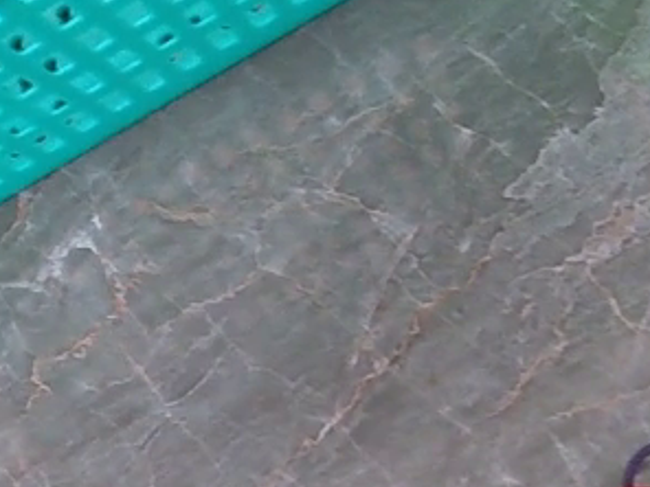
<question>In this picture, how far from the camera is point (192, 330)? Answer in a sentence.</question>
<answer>Relative to the camera, point (192, 330) sits at a depth of 21.1 centimeters.</answer>
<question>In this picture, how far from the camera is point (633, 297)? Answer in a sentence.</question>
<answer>Relative to the camera, point (633, 297) sits at a depth of 17.8 centimeters.</answer>
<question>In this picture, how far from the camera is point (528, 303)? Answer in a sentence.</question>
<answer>Relative to the camera, point (528, 303) sits at a depth of 18.5 centimeters.</answer>
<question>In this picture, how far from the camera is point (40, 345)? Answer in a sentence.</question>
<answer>Relative to the camera, point (40, 345) sits at a depth of 22.5 centimeters.</answer>
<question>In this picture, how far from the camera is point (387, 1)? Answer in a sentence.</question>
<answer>Relative to the camera, point (387, 1) sits at a depth of 22.6 centimeters.</answer>
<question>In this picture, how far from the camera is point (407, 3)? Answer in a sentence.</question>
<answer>Relative to the camera, point (407, 3) sits at a depth of 22.4 centimeters.</answer>
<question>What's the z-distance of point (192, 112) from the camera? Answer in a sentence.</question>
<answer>The range from the camera to point (192, 112) is 23.5 centimeters.</answer>
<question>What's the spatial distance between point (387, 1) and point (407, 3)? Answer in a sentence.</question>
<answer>The vector from point (387, 1) to point (407, 3) has a length of 0.5 centimeters.</answer>
